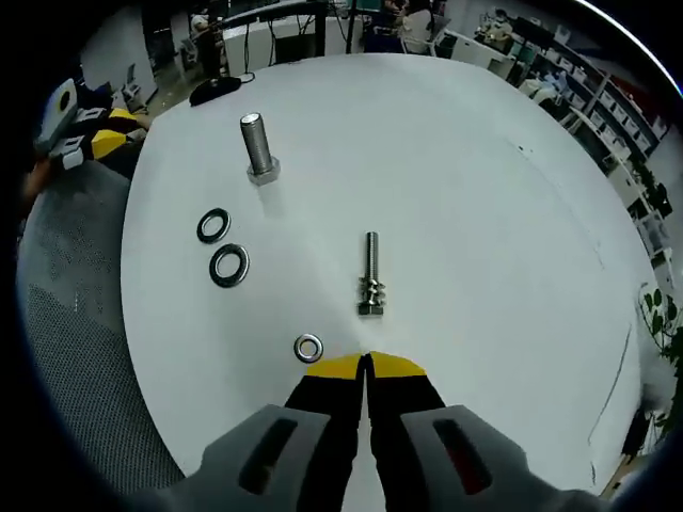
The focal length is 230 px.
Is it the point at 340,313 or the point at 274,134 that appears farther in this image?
the point at 274,134

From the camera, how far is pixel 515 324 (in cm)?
14.7

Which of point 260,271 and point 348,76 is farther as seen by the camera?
point 348,76

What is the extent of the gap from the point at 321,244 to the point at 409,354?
0.329 feet

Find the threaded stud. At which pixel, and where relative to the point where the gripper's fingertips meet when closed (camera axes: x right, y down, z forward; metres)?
(257, 147), offset (-0.092, -0.145, 0.033)

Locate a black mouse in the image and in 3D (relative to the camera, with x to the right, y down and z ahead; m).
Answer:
[215, 91], at (-0.267, -0.312, 0.280)

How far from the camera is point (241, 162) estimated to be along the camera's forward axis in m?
0.20

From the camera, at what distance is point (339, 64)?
0.37m

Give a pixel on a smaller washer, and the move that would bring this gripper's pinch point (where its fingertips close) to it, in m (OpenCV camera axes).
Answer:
(308,346), offset (-0.041, 0.003, 0.007)

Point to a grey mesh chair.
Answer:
[75, 320]

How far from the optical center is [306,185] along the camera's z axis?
19.3 cm

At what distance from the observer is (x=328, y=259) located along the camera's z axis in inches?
6.39

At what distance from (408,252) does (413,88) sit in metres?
0.35

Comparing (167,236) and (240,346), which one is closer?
(240,346)

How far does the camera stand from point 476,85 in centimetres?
40.3

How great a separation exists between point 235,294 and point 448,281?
159mm

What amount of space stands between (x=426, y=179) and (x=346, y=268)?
0.12 m

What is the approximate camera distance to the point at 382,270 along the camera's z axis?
0.16 m

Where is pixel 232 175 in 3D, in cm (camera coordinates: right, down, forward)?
(-12.6, -8.1, 19.6)

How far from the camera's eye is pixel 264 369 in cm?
12.5

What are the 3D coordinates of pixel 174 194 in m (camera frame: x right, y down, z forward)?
(-0.201, -0.067, 0.184)

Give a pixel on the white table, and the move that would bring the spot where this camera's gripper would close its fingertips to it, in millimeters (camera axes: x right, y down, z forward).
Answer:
(460, 181), offset (99, -132, 83)
